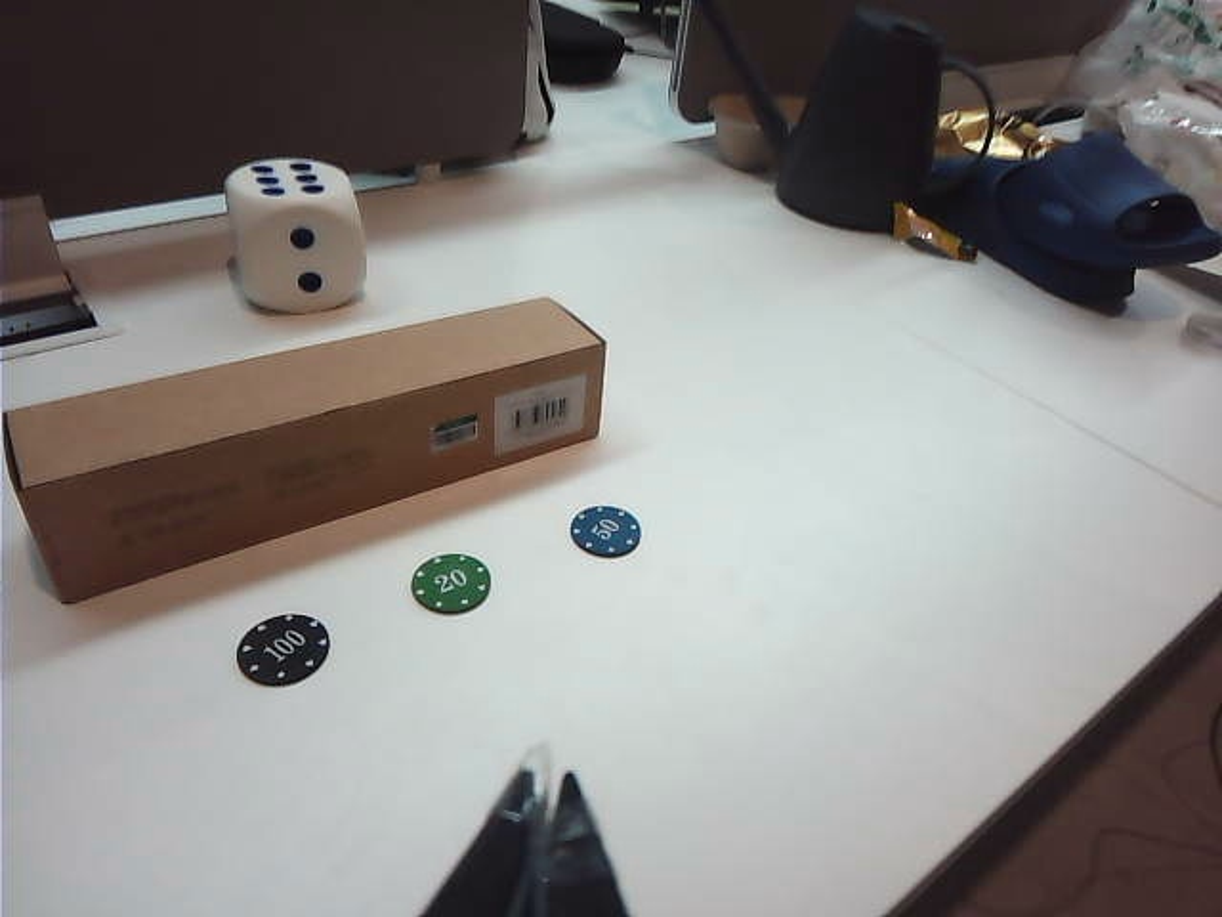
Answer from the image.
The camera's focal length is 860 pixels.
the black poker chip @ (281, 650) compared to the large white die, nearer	black poker chip
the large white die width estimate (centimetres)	8.1
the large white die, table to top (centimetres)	8.1
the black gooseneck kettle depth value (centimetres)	80.7
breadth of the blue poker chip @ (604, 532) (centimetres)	3.8
